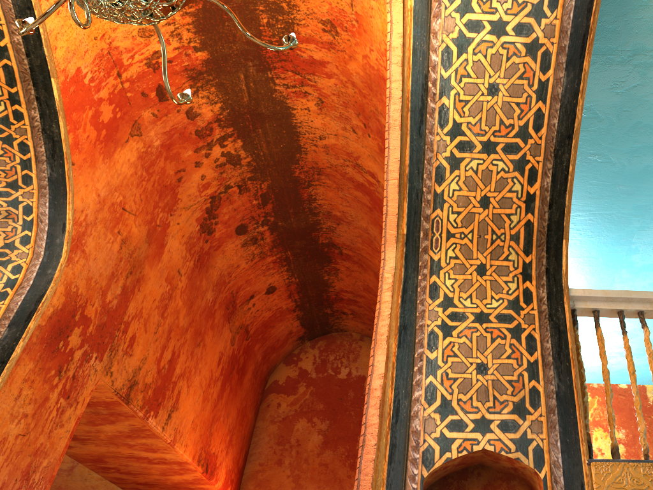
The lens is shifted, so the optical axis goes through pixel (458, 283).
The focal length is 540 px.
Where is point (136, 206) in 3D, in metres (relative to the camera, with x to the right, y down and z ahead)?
(-2.48, -0.59, 4.17)

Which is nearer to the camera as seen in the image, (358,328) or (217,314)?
(217,314)

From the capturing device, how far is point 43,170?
3.42 metres

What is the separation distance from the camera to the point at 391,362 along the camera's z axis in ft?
10.4

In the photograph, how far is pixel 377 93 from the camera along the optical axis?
14.3 feet

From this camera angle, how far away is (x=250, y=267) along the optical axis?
6196 millimetres

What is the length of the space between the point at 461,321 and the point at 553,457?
97 centimetres

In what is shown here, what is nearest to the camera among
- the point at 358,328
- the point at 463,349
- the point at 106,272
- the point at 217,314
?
the point at 463,349

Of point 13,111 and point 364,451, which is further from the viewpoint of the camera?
point 13,111

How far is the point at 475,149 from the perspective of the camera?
137 inches

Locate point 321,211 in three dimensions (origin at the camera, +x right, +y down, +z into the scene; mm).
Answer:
(-1541, -814, 6108)

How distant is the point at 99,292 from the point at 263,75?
7.16 feet

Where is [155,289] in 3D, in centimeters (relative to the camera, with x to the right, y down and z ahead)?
(-252, 4, 454)

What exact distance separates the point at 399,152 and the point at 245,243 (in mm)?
3158

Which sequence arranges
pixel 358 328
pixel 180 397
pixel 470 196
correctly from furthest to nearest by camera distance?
pixel 358 328 → pixel 180 397 → pixel 470 196

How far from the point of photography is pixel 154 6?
1.96 meters

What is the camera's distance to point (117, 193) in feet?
12.9

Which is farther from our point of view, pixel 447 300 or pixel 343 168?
pixel 343 168

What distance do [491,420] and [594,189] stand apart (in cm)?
250

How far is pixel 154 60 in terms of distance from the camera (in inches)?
158

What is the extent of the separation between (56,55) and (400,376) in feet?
9.26

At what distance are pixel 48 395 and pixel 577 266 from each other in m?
4.44

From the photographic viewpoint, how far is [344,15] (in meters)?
4.09
